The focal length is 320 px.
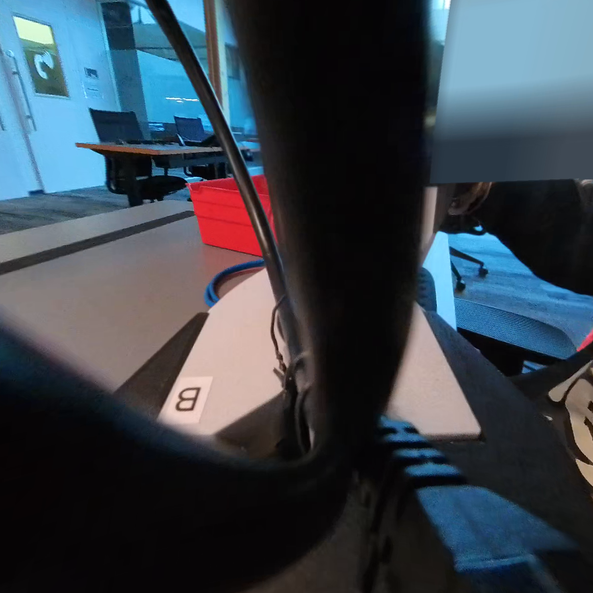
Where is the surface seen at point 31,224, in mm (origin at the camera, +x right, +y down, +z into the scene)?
(-2496, -697, 3224)

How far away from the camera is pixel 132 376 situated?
0.079 m

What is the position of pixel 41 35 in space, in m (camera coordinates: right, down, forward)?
(-3.110, -3.206, 4.051)

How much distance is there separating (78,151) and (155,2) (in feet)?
19.340

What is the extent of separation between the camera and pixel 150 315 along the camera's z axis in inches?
14.25

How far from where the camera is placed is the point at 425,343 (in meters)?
0.083

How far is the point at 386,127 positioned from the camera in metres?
0.037

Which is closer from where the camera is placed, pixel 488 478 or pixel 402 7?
pixel 402 7

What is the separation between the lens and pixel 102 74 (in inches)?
189.33

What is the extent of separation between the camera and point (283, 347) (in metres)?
0.094

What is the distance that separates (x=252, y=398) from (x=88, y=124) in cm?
610.4

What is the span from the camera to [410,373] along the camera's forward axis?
76 mm

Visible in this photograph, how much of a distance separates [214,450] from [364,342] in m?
0.034

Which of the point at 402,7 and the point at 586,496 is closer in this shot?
the point at 402,7

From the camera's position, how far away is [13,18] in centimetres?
378.3

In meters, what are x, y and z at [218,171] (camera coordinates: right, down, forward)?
(-0.800, -1.314, 3.389)

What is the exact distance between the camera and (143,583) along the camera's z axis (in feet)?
0.148

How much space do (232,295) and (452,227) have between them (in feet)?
1.024

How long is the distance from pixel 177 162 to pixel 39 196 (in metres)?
3.002

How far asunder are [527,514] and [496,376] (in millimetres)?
29
